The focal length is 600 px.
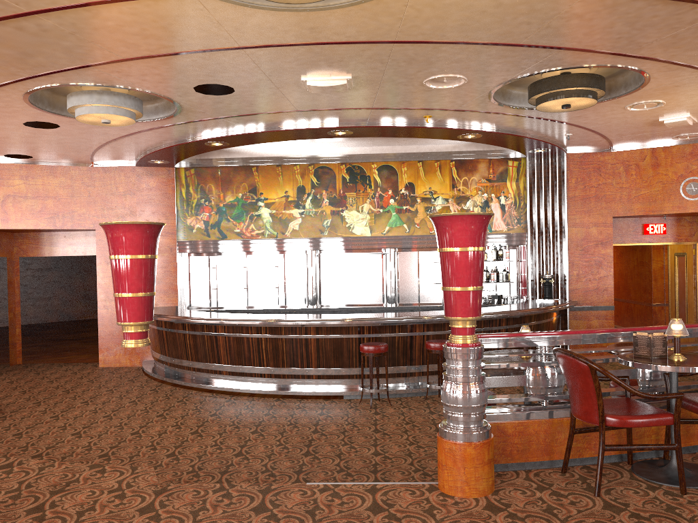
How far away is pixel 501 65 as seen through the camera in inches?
227

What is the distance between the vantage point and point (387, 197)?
10769 mm

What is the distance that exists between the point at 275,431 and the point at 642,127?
6.61m

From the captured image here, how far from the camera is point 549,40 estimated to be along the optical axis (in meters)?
5.13

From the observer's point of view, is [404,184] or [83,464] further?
[404,184]

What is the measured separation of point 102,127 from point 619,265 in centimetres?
1182

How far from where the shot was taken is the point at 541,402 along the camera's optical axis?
399cm

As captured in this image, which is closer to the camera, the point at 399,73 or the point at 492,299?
the point at 399,73

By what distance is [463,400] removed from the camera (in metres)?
3.46

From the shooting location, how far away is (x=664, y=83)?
6467 millimetres

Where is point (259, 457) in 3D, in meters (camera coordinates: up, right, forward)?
(-1.71, -0.82, 5.51)

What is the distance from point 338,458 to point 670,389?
2839 mm

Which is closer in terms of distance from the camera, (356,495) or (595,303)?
(356,495)

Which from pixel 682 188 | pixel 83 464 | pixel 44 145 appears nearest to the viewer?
pixel 83 464

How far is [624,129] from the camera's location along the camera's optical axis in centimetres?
877

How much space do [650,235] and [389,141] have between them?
4.94 metres

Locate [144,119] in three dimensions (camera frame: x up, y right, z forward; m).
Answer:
(1.89, -2.58, 7.60)

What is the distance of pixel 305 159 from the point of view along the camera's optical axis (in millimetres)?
10756

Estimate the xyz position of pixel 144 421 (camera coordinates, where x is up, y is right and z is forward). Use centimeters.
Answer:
(-173, -233, 686)

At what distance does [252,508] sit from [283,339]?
15.3 ft

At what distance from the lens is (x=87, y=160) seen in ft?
33.8

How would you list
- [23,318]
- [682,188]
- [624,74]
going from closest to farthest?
1. [624,74]
2. [682,188]
3. [23,318]

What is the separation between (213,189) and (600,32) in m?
7.47
